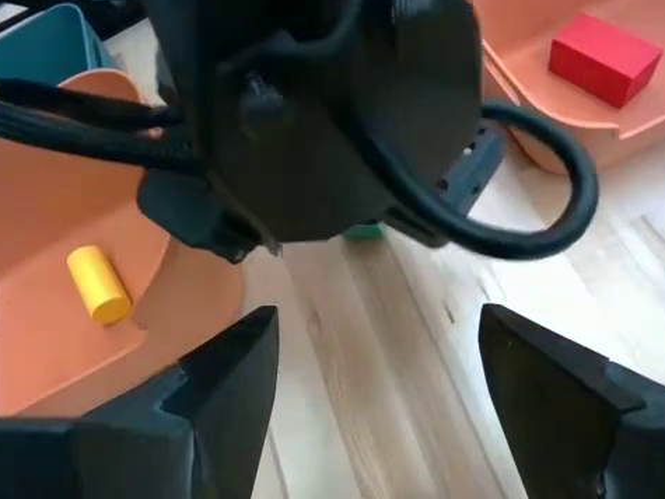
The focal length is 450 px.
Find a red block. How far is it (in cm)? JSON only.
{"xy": [604, 58], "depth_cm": 29.5}
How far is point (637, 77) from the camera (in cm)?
28.7
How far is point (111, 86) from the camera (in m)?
0.309
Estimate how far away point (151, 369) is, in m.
0.299
